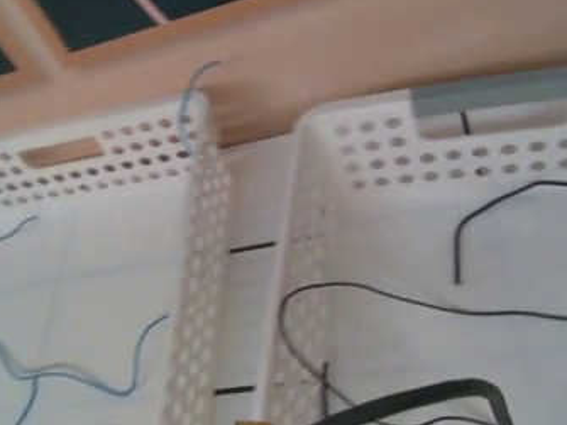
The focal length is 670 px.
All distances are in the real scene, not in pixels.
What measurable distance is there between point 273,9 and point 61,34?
144 mm

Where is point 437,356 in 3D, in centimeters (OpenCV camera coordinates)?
(8.1, 7.7, 36.6)

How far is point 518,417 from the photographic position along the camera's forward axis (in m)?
0.336

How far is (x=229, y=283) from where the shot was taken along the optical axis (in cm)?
43.6

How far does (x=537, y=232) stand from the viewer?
392 mm

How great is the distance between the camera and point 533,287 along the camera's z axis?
37.4 cm

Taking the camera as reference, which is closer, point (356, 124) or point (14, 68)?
point (356, 124)

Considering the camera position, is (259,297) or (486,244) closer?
(486,244)

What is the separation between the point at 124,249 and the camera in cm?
47.8

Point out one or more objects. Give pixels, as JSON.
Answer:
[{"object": "black cable", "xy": [420, 397]}]

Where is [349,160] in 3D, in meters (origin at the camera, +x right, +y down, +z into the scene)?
(0.039, -0.031, 0.407)

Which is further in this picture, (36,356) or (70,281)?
(70,281)

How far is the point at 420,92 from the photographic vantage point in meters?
0.371

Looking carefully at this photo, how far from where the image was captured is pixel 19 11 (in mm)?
426

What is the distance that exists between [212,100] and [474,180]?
19.5cm

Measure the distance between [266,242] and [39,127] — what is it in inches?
7.20

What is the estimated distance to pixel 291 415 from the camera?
1.044 ft

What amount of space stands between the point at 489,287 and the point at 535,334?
36 millimetres
